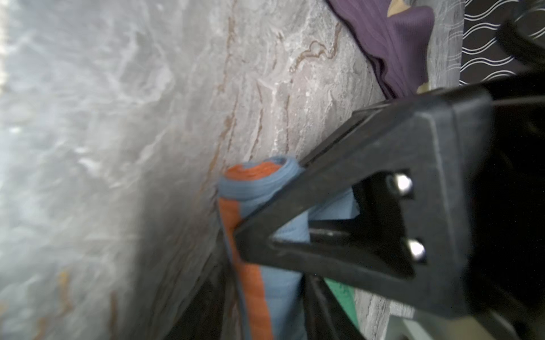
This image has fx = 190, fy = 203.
Which horizontal direction in the camera image points from the purple sock at pixel x=395, y=38 toward the small coil at pixel x=253, y=182: left or right?
Left.
Which should a helper touch first if told to work through the objects from left to right in this photo, the small coil at pixel x=253, y=182 or the purple sock at pixel x=395, y=38?
The small coil.
